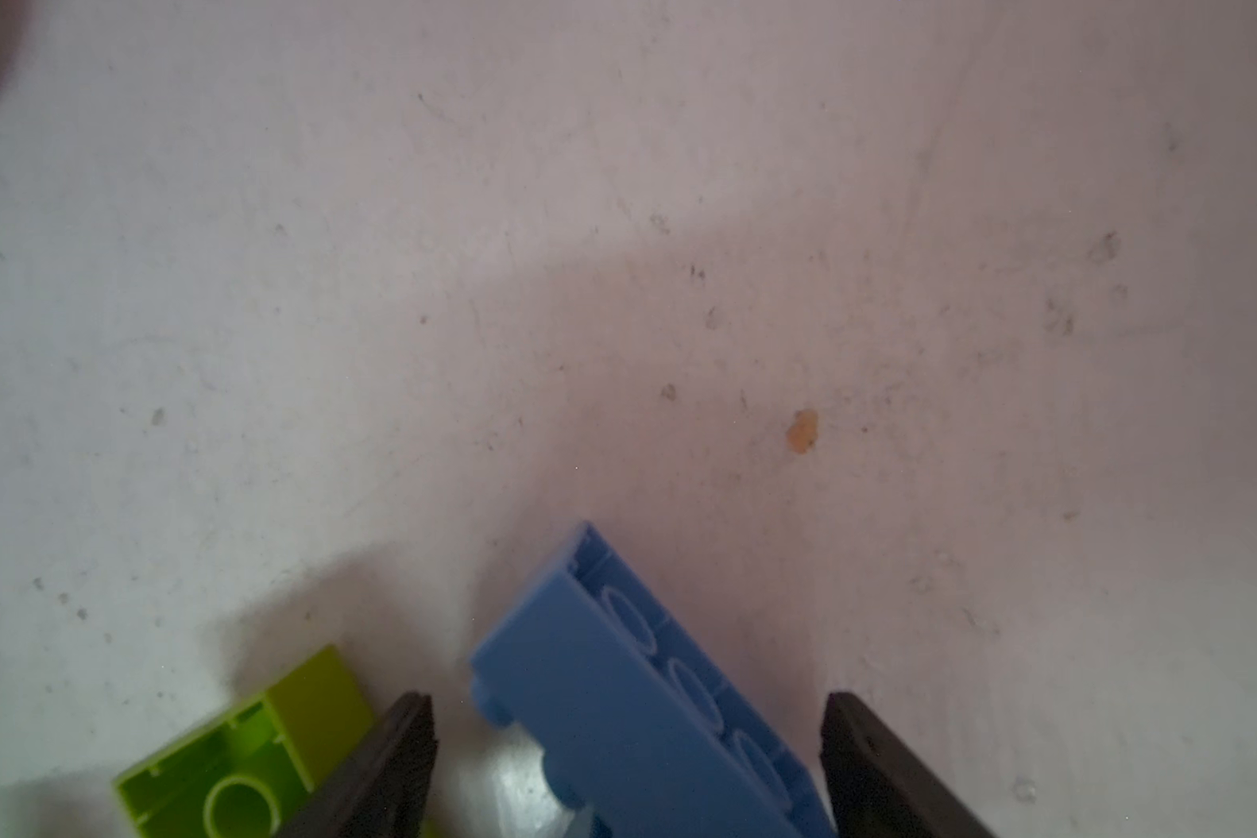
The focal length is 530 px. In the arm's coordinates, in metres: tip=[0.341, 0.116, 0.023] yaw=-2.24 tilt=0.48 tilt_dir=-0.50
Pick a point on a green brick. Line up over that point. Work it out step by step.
Green brick: pixel (218, 789)
Going straight down, the gripper lands at: (619, 688)
Offset right in the image ≈ -0.066 m
Offset up in the image ≈ -0.007 m
Image right, in the arm's axes = (cos(yaw), sin(yaw)) = (cos(-2.24), sin(-2.24)) = (-0.620, -0.784)
Image up, in the arm's axes = (-sin(yaw), cos(yaw)) = (0.784, -0.620)
Move = offset right × image right + offset up × image up = -0.066 × (-0.620, -0.784) + (-0.007) × (0.784, -0.620) = (0.035, 0.056) m
Target = tip + move = (0.341, 0.116) + (0.035, 0.056) = (0.376, 0.172) m
Length of the move = √(0.035² + 0.056²) = 0.066 m
Lined up before moving (within 0.02 m)? 0.066 ≥ 0.02, so no
